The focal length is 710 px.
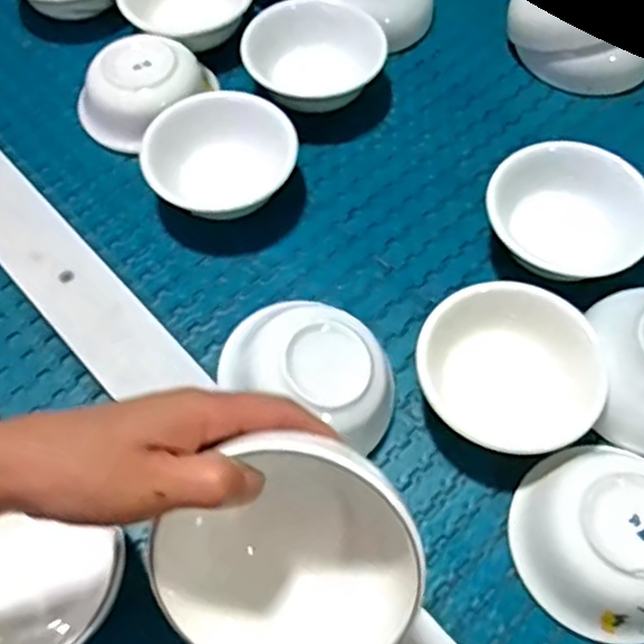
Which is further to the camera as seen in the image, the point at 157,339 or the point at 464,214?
the point at 464,214

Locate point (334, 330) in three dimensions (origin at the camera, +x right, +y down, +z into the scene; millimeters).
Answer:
(7, 5, 420)

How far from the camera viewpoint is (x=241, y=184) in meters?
0.508

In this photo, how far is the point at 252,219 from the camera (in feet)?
1.739

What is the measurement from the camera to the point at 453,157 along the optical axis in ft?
1.862

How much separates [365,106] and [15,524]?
41.1 centimetres

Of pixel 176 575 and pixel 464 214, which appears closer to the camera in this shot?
pixel 176 575

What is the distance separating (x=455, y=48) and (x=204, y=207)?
0.922 feet

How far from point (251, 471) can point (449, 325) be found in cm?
20.1

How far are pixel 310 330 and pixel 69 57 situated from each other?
0.387m

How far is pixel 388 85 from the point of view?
606 mm

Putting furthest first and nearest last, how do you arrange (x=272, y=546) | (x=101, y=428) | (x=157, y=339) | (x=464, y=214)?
(x=464, y=214), (x=157, y=339), (x=272, y=546), (x=101, y=428)

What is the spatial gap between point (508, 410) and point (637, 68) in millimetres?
352

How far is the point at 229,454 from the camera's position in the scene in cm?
28.0

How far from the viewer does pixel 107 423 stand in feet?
0.918

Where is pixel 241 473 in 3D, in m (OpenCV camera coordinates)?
(-0.031, 0.059, 0.276)

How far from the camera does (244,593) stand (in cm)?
31.1

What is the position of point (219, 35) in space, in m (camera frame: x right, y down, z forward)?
(-0.087, -0.242, 0.607)

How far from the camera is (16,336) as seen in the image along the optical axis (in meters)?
0.490

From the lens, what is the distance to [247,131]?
512 mm

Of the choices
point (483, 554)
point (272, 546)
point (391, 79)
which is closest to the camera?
point (272, 546)

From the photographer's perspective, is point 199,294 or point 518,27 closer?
point 199,294

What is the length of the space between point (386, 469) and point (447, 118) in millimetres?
303
